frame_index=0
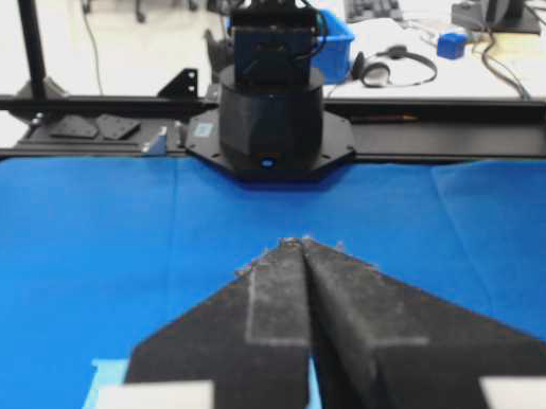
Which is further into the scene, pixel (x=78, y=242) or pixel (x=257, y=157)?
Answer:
It would be pixel (x=257, y=157).
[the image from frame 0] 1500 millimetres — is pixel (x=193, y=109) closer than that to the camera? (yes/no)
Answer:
Yes
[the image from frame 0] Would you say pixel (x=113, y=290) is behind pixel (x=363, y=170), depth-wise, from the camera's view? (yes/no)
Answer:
No
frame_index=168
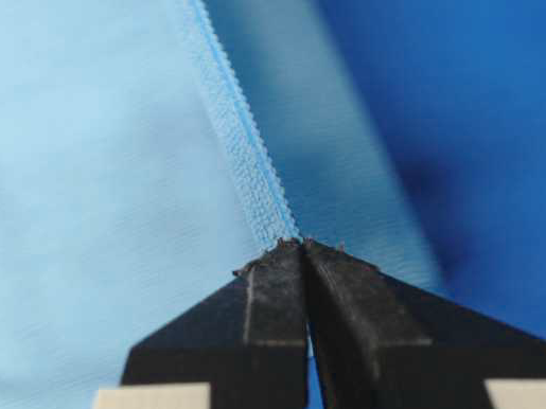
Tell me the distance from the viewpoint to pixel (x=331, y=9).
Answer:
Roughly 239 millimetres from the viewpoint.
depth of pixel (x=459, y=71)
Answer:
About 232 millimetres from the camera.
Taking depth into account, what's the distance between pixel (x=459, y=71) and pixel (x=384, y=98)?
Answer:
It comes to 26 millimetres.
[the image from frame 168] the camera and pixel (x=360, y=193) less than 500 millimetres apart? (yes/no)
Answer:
Yes
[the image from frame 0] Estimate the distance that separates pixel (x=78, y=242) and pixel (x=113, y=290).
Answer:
~71 millimetres
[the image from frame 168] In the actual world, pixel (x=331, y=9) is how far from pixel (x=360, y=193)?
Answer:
About 65 millimetres apart.
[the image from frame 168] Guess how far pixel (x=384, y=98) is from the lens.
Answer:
About 233 millimetres from the camera.
